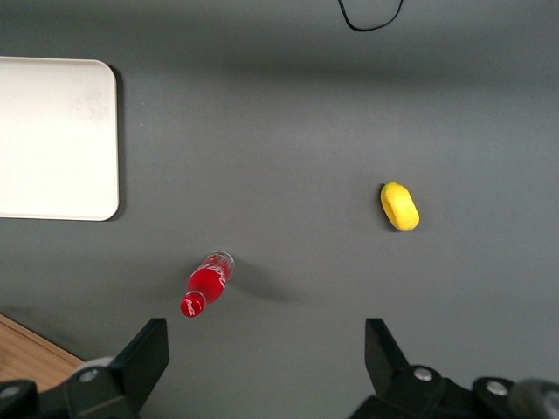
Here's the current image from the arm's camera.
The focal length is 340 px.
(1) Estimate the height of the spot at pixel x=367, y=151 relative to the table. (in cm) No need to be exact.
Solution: 0
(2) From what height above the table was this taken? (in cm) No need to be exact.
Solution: 59
